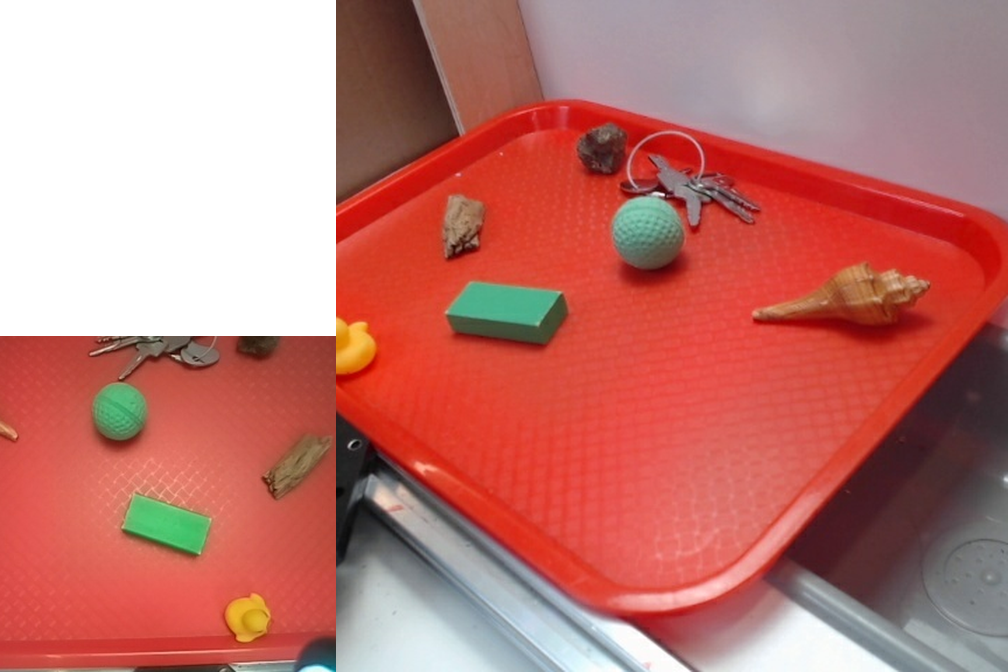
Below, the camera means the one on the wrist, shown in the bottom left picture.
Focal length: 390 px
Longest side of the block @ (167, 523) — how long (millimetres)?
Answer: 62 mm
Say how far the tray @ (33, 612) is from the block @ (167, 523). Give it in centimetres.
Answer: 12.0 cm
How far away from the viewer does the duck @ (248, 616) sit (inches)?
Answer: 10.8 in
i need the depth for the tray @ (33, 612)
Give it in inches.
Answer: 11.3 in
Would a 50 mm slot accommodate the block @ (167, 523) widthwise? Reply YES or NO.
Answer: YES
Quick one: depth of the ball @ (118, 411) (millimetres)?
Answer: 264 mm
